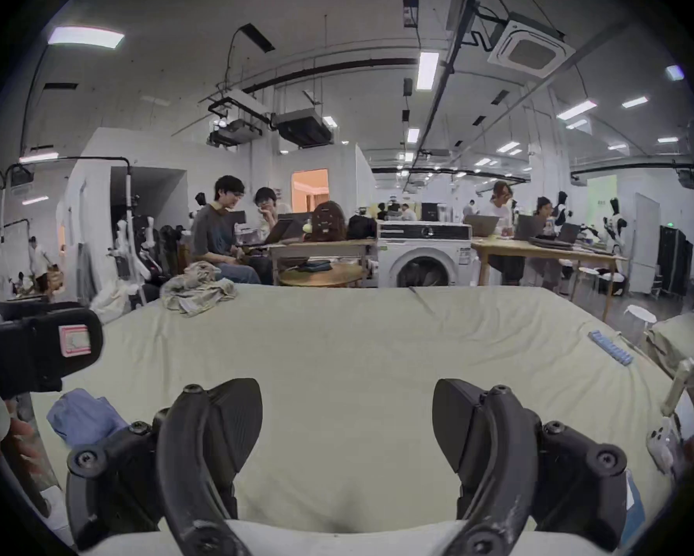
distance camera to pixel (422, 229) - 49 inches
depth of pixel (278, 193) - 237 inches
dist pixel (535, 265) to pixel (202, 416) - 103 inches
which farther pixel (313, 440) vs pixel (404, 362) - pixel (404, 362)
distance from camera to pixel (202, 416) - 2 inches
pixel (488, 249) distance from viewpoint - 47 inches
